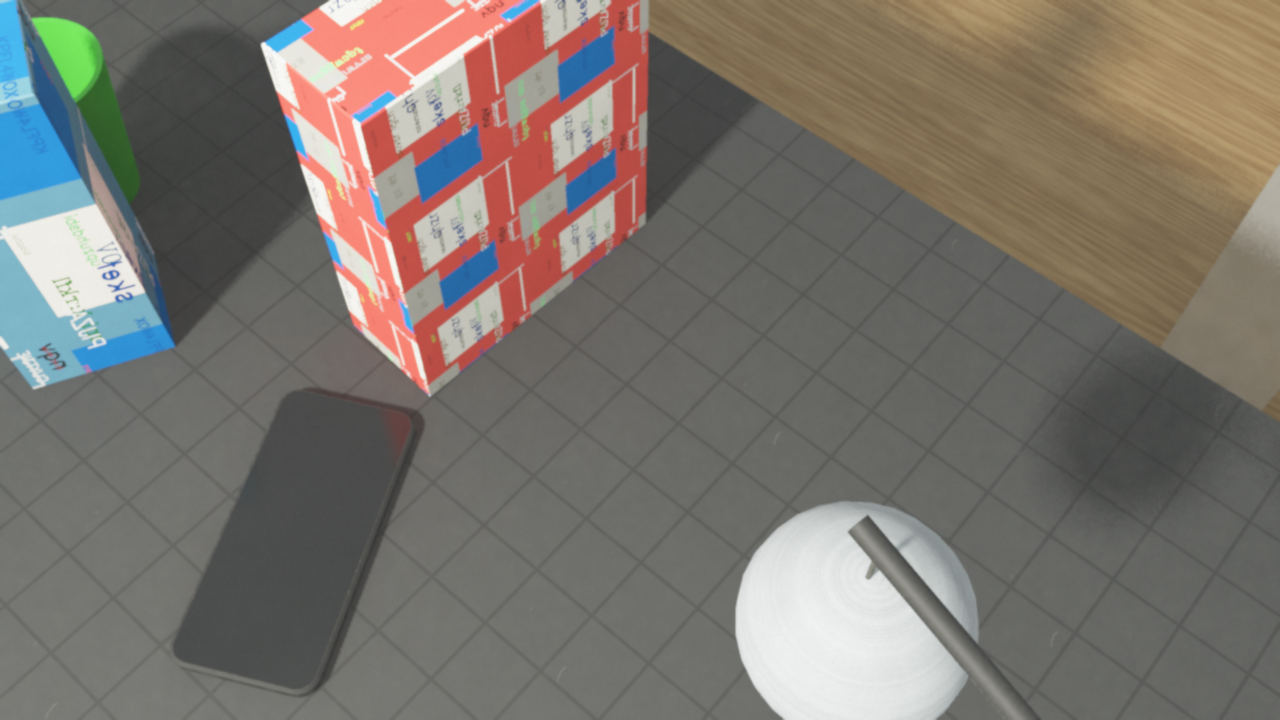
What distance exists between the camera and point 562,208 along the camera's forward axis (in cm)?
66.2

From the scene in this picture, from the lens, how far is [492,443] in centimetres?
66.9

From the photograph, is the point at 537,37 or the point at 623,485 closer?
the point at 537,37

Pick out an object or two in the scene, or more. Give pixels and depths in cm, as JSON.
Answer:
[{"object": "box", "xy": [465, 158], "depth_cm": 57.1}]

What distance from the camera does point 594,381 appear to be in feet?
2.26

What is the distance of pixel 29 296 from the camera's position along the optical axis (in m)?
0.63

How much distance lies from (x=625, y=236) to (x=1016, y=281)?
221mm

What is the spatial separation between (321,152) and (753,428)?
0.26 m

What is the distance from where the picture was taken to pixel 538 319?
2.327ft

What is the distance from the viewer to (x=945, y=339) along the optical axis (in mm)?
704

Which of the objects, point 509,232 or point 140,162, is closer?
point 509,232

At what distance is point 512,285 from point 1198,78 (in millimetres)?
1631

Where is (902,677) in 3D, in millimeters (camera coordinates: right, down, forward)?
(67, 81, 330)

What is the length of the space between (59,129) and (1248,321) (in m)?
1.37

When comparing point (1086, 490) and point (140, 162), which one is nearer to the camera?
point (1086, 490)

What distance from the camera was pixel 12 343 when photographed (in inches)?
25.56

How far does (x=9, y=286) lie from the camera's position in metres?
0.62

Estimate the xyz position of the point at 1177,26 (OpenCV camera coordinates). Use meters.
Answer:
(0.841, -0.522, 2.024)
